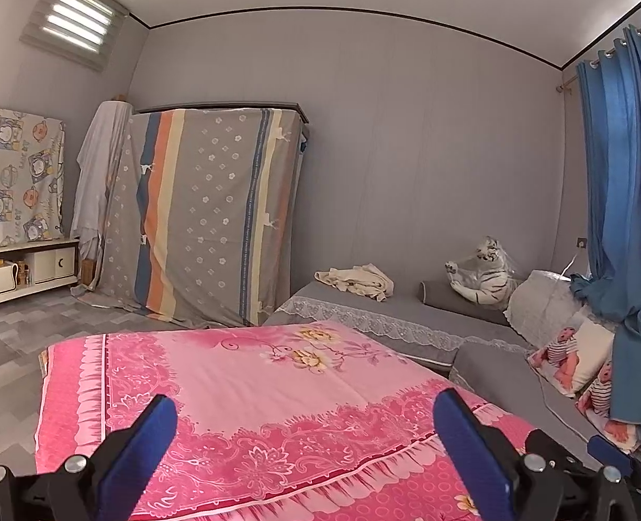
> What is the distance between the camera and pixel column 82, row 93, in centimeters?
About 216.4 cm from the camera.
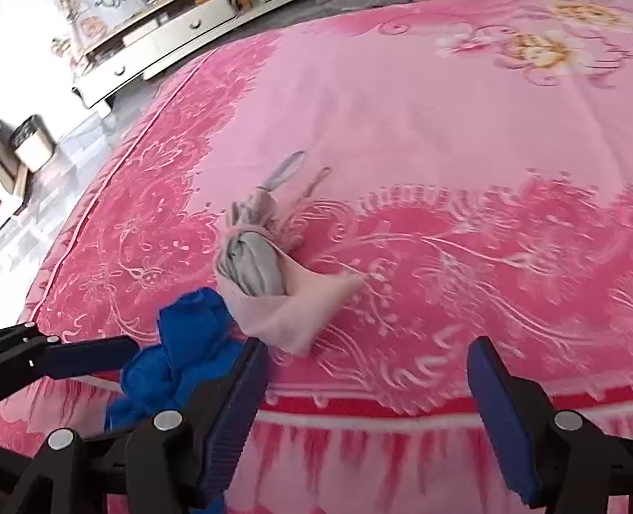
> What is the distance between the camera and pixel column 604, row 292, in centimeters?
About 14.4 cm from the camera.
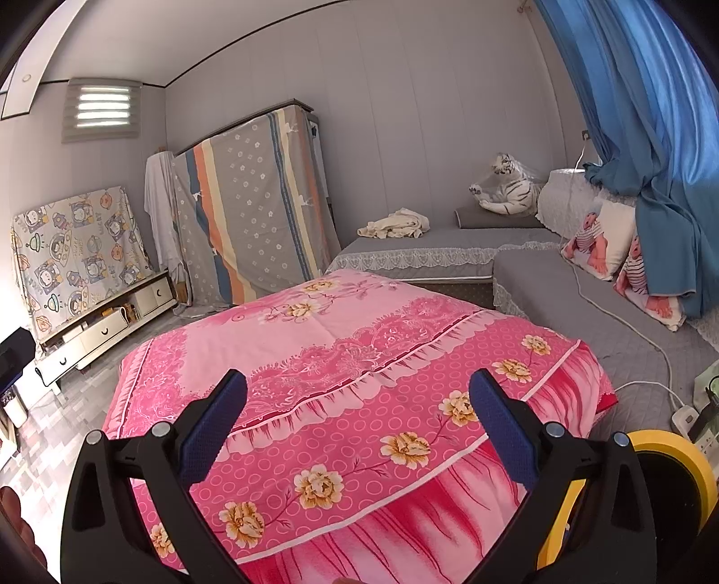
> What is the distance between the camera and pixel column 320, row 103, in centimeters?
About 211.5 cm from the camera.
